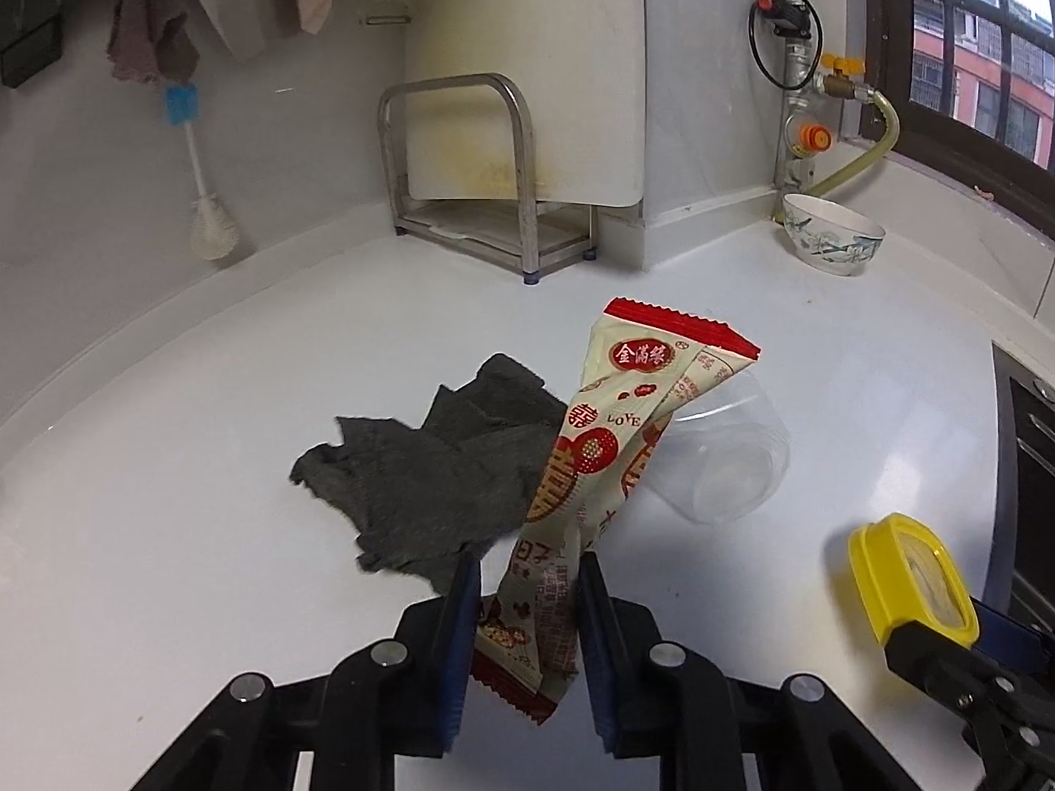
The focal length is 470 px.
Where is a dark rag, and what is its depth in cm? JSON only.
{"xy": [422, 496], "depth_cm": 18.4}
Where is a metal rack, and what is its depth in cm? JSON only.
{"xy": [525, 234], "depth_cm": 32.2}
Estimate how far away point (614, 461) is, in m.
0.109
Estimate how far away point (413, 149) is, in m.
0.380
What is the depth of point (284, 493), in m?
0.214
